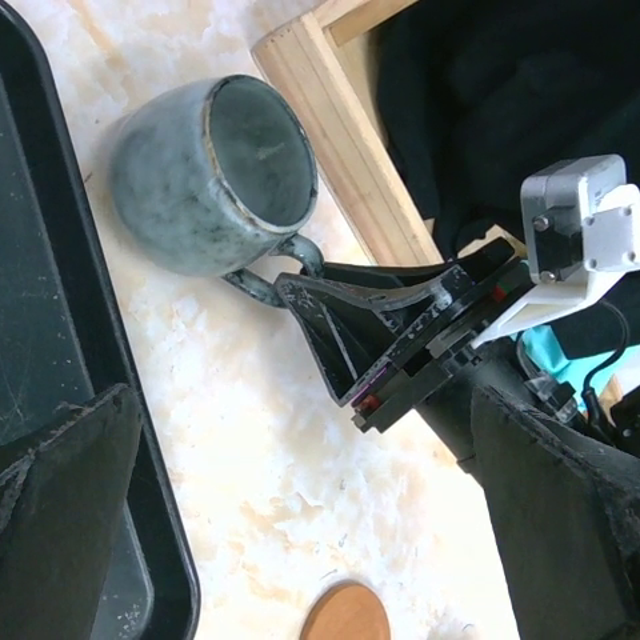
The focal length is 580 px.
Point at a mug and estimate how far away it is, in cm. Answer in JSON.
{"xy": [212, 166], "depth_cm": 24.5}
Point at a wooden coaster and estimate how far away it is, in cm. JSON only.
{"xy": [346, 610], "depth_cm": 39.4}
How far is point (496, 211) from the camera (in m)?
0.475
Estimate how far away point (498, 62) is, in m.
0.433
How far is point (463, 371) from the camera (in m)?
0.247
